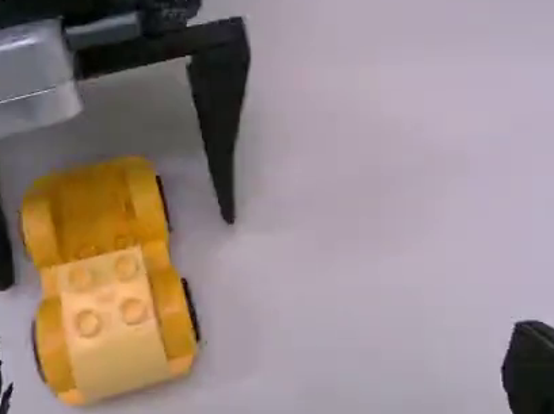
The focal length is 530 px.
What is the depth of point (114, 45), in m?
0.187
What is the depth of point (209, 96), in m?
0.205
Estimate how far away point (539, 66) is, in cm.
31.0
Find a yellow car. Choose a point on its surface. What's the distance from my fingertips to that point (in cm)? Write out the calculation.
Where the fingertips would meet: pixel (256, 354), depth ≈ 9.5 cm
Yellow car: pixel (117, 322), depth ≈ 18.9 cm
Ahead = object depth − fingertip depth = 18.9 − 9.5 = 9.4 cm
Right of the fingertips ≈ -4.9 cm
Down from the fingertips ≈ 2.3 cm
Distance = √(ahead² + right² + down²) = √(9.4² + (-4.9)² + 2.3²) = 10.8 cm
